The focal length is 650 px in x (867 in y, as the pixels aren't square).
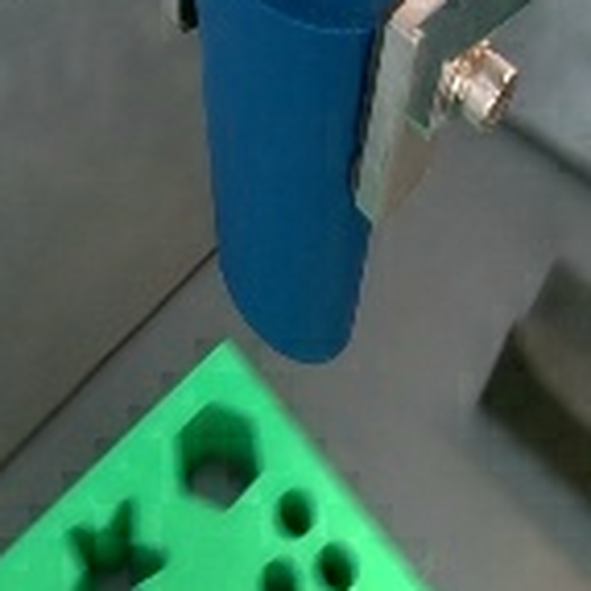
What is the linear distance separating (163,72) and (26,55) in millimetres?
104

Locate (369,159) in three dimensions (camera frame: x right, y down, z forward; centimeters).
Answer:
(1.5, -2.0, 12.9)

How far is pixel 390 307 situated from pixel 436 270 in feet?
0.17

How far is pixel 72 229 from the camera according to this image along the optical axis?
444 millimetres

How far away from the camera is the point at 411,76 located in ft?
0.36

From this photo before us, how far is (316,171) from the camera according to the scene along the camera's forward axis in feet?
0.45

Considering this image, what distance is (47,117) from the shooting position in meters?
0.43

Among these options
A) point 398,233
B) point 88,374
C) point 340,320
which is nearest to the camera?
point 340,320

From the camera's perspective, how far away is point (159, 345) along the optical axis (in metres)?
0.48

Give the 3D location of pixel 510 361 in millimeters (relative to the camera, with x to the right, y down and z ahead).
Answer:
(139, 31, 438)

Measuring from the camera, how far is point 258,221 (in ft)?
0.50

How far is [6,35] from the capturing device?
0.41 meters

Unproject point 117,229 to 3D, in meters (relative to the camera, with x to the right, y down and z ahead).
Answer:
(-0.131, -0.036, 0.466)

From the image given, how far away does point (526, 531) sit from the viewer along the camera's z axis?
0.44m

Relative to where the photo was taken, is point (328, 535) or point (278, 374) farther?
point (278, 374)

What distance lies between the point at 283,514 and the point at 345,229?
26.5 cm

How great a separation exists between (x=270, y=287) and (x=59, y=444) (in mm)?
318

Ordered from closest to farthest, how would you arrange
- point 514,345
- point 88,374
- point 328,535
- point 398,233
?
point 328,535 < point 514,345 < point 88,374 < point 398,233

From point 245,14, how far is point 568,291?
1.452ft

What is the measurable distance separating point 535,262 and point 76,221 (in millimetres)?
368

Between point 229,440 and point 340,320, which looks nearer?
point 340,320

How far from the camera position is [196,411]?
40.2 cm

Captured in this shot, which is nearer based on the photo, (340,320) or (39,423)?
(340,320)
